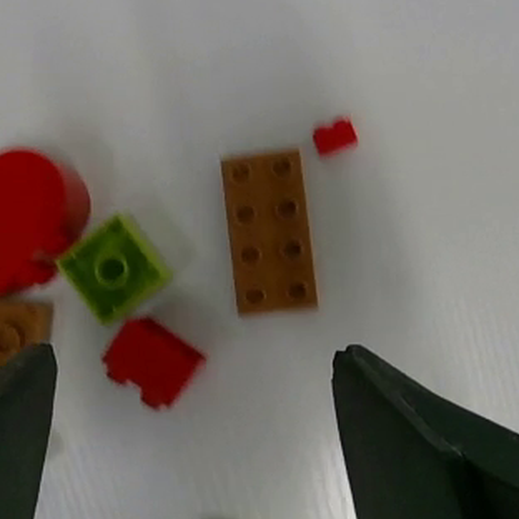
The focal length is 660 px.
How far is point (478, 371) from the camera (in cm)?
25.2
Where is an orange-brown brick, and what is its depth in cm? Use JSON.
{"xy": [268, 225], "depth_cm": 25.6}
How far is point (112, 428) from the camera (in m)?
0.271
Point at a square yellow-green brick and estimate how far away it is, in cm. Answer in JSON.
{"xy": [113, 266], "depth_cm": 25.7}
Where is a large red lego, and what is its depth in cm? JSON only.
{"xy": [150, 358], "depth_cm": 23.9}
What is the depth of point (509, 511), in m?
0.066
